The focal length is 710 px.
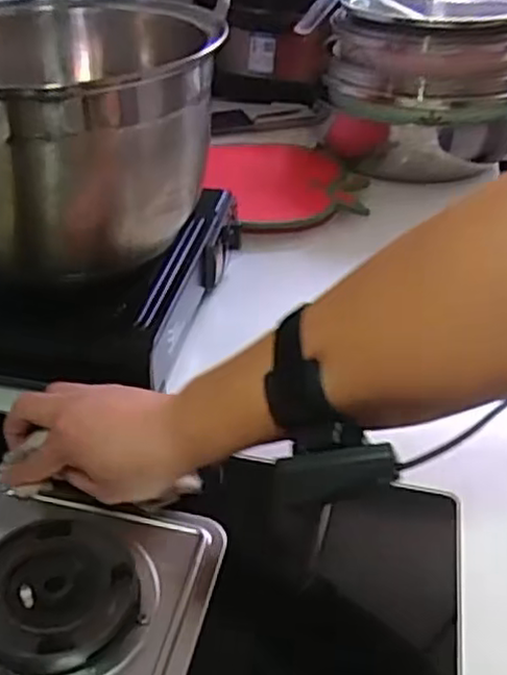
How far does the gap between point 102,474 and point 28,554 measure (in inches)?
2.90

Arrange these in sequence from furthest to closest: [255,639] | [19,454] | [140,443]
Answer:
[255,639] → [19,454] → [140,443]

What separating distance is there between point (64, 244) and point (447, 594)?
1.469 feet

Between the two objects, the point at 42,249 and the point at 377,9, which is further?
the point at 377,9

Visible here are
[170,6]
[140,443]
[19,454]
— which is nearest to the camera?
[140,443]

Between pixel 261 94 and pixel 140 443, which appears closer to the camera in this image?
pixel 140 443

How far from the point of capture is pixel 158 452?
1.568ft

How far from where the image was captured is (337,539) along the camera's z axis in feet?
2.08

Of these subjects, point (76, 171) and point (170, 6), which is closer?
point (76, 171)

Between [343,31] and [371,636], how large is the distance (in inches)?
32.10

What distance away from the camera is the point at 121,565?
46.8 cm

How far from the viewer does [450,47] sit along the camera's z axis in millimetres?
957

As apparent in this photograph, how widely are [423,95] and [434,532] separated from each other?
23.59 inches

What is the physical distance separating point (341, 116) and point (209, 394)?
28.32 inches

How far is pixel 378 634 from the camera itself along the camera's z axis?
0.62m

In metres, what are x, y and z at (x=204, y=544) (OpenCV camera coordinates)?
(-0.037, 0.152, 0.508)

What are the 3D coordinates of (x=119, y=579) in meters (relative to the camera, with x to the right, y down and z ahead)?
(-0.091, 0.164, 0.461)

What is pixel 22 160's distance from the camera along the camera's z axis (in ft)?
1.73

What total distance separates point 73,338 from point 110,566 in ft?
0.77

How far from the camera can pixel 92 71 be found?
2.280 ft

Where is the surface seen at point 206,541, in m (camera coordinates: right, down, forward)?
(-0.036, 0.150, 0.509)

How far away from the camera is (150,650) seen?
1.438 feet

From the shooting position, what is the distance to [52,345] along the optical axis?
24.29 inches
